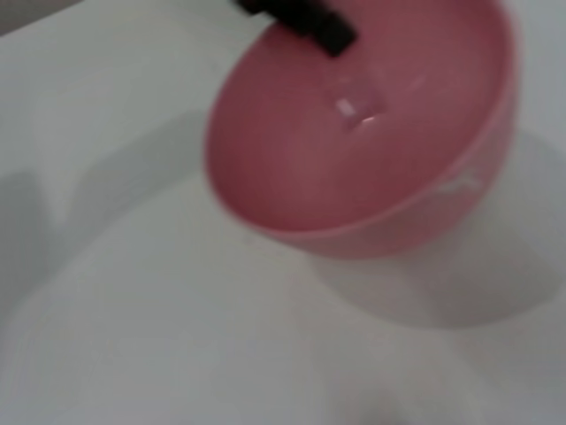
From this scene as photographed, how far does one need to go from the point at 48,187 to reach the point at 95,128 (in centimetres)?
5.9

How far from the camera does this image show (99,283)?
0.34 metres

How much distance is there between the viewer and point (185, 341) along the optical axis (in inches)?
11.82

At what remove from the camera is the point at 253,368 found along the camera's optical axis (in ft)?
0.93

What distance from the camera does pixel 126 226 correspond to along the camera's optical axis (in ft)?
1.17

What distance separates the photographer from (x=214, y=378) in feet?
0.93

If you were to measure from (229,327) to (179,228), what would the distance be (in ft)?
0.27

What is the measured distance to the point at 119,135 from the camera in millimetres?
407

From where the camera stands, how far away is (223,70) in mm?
429

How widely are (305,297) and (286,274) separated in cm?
1.9

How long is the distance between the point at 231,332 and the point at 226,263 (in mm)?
45

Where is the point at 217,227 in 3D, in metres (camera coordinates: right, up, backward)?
(-0.046, -0.009, -0.342)

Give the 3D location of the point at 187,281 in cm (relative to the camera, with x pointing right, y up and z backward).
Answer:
(-6.1, -4.1, -32.3)

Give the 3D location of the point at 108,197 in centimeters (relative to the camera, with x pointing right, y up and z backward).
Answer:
(-12.6, 1.2, -37.5)

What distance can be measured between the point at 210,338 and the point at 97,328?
0.07 meters

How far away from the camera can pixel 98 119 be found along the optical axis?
1.390 feet

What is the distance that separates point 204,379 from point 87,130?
0.23m

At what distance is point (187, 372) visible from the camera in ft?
0.95
